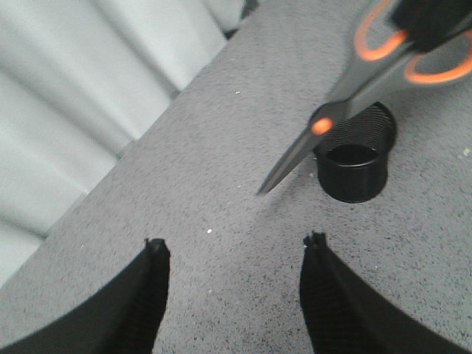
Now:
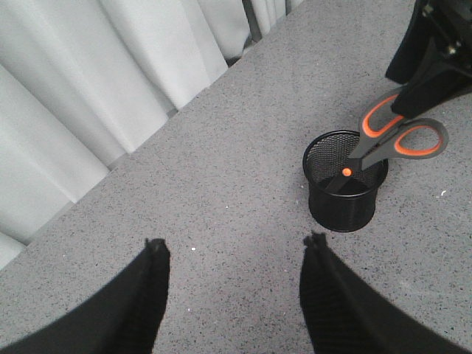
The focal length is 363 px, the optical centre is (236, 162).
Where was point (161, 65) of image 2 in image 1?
[158, 45]
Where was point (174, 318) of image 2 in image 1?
[196, 302]
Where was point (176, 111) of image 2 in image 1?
[178, 93]
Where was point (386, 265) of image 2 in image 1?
[410, 233]
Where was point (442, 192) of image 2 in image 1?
[466, 152]
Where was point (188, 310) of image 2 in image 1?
[209, 292]
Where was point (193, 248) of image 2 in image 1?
[209, 230]
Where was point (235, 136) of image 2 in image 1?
[242, 112]
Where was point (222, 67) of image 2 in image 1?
[220, 41]
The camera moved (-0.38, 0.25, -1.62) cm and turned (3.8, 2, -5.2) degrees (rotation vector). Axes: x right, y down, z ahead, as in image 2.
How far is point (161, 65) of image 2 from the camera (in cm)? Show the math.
In image 1: (158, 45)
Lens distortion: small
Without the rotation = (158, 45) rotated by (-3.8, -2, 5.2) degrees = (156, 63)
Parallax in x = 156 - 161 = -5 px, too small to triangulate
Estimated depth: about 55.3 cm
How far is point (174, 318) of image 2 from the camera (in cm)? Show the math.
In image 1: (196, 302)
Lens distortion: small
Without the rotation = (196, 302) rotated by (-3.8, -2, 5.2) degrees = (168, 326)
Parallax in y = 326 - 318 = 8 px, too small to triangulate
Estimated depth: about 43.0 cm
